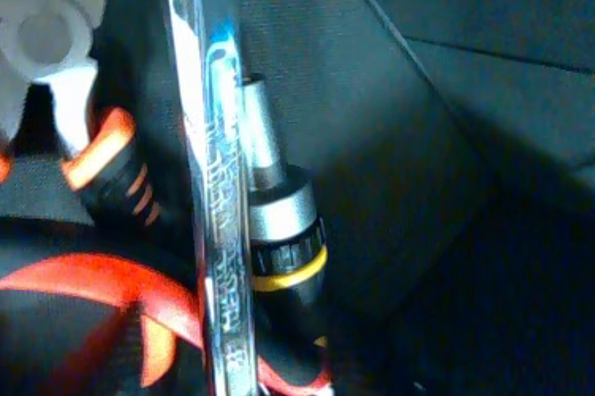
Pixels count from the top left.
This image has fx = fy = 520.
lateral/vertical alignment correction for the pliers seen at (48, 34)
(Unit: inches) Format: JSON Count left and down as positive. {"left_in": 1.4, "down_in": -1.9}
lateral/vertical alignment correction for the chrome wrench seen at (212, 176)
(Unit: inches) Format: JSON Positive means left and down. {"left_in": 0.1, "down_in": -1.1}
lateral/vertical alignment correction for the screwdriver seen at (276, 201)
(Unit: inches) Format: JSON Count left and down as positive. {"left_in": -0.4, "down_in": -0.4}
how far till the fingertips are even with the pliers seen at (48, 34)
(Unit: inches) Format: JSON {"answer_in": 0.9}
